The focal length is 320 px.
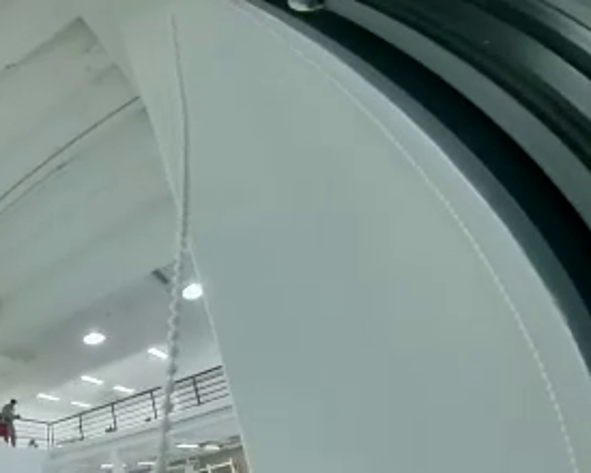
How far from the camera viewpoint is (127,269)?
1741 millimetres

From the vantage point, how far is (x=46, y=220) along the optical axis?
57.65 inches

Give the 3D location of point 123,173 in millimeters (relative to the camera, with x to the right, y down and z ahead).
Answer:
(-836, -365, 1539)

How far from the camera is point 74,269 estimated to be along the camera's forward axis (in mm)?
1730

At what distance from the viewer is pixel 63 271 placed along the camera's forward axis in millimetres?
1725

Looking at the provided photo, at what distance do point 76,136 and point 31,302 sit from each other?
1.212 metres

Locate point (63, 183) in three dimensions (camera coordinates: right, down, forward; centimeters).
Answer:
(-111.4, -33.6, 139.6)

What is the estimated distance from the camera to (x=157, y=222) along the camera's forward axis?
5.996ft

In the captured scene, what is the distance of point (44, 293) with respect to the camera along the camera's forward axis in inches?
65.83

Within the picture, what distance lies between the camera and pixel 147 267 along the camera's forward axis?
1753mm

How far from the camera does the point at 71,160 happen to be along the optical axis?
4.414ft

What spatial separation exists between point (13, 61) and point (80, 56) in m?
0.262

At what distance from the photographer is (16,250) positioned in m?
1.466

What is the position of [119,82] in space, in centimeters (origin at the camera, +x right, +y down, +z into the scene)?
(-67.6, -69.2, 124.9)
